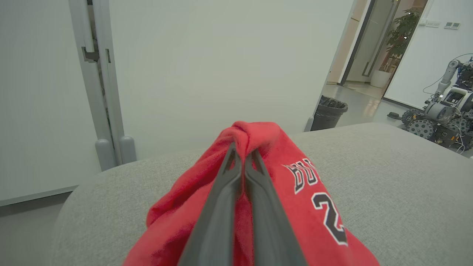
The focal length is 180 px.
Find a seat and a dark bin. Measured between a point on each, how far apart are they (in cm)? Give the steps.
Seat: pixel (387, 177), depth ≈ 36.0 cm
Dark bin: pixel (329, 111), depth ≈ 105.5 cm
Difference in the image plane ≈ 32.0 cm
Depth difference = 105.5 − 36.0 = 69.5 cm
Distance = √(difference in the image plane² + depth difference²) = √(32.0² + 69.5²) = 76.5 cm
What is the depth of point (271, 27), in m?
0.67
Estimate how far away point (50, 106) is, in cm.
45.8
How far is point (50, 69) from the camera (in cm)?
42.5
